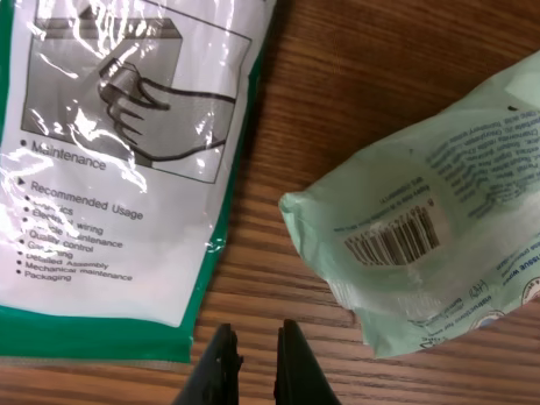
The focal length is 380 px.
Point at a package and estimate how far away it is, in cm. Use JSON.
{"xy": [474, 208], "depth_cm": 10.3}
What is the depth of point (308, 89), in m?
0.115
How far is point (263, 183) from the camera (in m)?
0.125
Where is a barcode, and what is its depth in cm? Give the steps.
Location: (391, 244)
Edges: (357, 260), (434, 225)
Span in pixels = √((434 − 357)² + (260 − 225)²) = 85 px
Actual span ≈ 2.2 cm
Depth = focal length × actual span / span in pixels = 380 × 2.2 / 85 = 9.8 cm
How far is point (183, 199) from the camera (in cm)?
10.7
